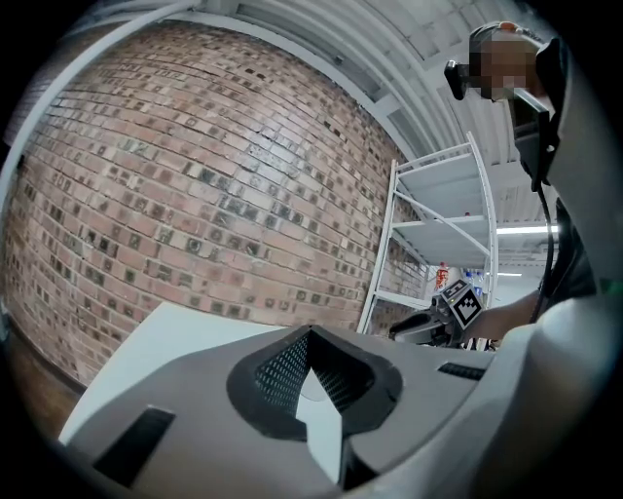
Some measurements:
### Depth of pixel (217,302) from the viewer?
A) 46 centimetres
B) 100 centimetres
A

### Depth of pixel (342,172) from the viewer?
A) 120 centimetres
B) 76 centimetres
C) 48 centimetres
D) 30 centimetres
B

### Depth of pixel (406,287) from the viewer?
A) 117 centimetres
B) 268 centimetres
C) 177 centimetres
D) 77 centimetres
A

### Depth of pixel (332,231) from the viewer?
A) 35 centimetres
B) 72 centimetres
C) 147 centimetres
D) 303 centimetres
B

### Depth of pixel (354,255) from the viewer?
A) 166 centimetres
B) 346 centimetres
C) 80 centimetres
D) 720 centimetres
C

